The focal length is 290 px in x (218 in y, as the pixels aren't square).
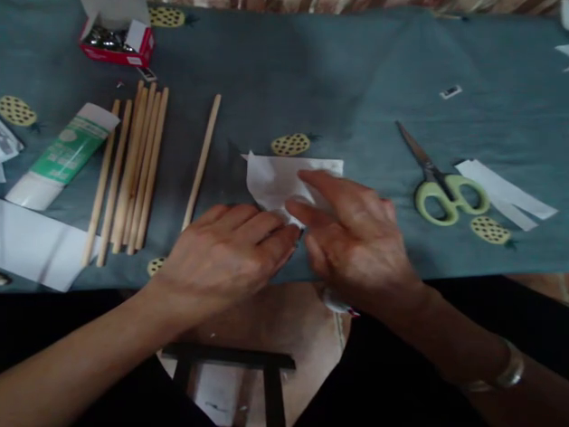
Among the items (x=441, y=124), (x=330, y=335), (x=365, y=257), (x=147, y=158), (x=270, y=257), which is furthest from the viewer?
(x=330, y=335)

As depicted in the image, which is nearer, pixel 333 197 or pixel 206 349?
pixel 333 197

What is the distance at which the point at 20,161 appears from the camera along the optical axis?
0.674 feet

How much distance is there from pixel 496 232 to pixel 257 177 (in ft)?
0.778

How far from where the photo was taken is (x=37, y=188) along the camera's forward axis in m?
0.193

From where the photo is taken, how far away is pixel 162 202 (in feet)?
0.773

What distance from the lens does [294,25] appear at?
0.277 meters

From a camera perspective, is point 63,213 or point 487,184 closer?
point 63,213

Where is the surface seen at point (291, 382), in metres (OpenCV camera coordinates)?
(0.011, 0.510, 0.698)

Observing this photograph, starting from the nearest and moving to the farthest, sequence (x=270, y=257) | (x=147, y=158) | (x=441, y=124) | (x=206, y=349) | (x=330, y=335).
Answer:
(x=270, y=257) → (x=147, y=158) → (x=441, y=124) → (x=206, y=349) → (x=330, y=335)

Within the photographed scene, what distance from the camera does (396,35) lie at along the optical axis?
0.306m

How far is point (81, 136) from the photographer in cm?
19.6

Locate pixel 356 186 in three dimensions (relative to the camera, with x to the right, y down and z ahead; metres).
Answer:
(0.052, -0.027, 0.228)

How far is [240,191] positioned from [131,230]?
0.103 m

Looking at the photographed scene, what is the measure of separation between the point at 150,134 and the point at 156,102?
40 millimetres

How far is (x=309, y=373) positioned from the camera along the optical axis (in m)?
0.701

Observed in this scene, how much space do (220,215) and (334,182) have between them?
0.092 meters

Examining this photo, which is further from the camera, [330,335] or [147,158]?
[330,335]

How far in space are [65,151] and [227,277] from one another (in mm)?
175

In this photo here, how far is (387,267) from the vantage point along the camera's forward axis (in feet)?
0.710

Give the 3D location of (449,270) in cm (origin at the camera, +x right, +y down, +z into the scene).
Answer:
(14.5, 6.7, 29.8)

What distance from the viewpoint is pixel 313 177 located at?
0.777ft

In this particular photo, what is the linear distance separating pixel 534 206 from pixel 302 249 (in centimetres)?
23.3
